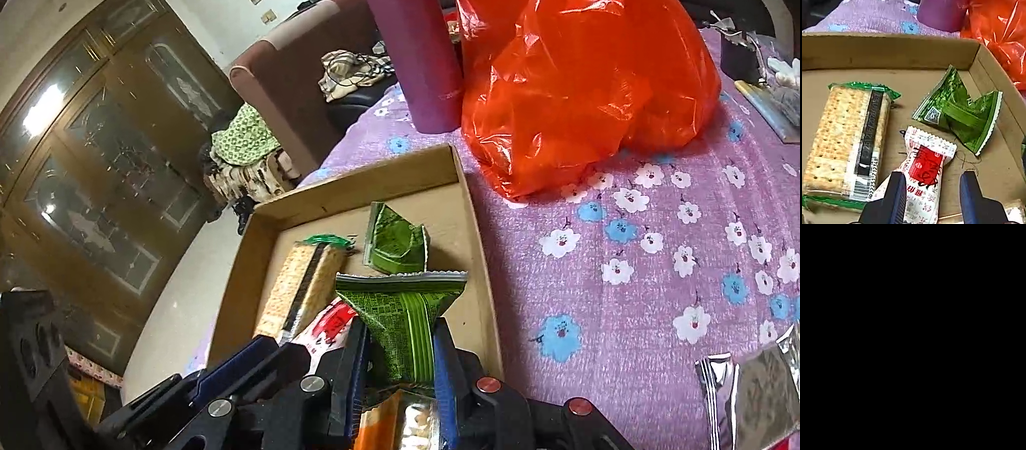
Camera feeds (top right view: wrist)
which one is more distant point (866, 221) or the red-and-white sealed candy packet @ (928, 173)
(A) point (866, 221)
(B) the red-and-white sealed candy packet @ (928, 173)
=> B
Does the camera see point (852, 197) from a shorter distance than the shallow brown cardboard tray @ (867, 57)?
(A) No
(B) Yes
=> B
Estimate depth: point (991, 65).
(A) 9.6 inches
(B) 37.0 inches
(C) 4.9 inches
(D) 18.8 inches
=> A
Has point (851, 143) got more than 3 inches of space between it and the camera?
(A) Yes
(B) No
=> A
So how far away from us is point (1019, 202) in this picture?
(A) 3.0 inches
(B) 5.7 inches
=> B
closest to cam between point (863, 214) and point (851, 127)?
(A) point (863, 214)
(B) point (851, 127)
=> A
